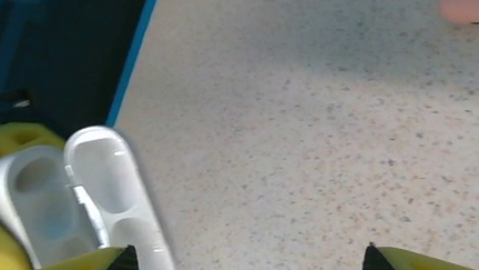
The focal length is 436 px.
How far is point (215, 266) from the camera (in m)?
0.406
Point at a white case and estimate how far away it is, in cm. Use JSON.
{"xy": [76, 213], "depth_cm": 13.7}
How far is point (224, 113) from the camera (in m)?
0.467
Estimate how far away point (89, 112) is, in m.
0.772
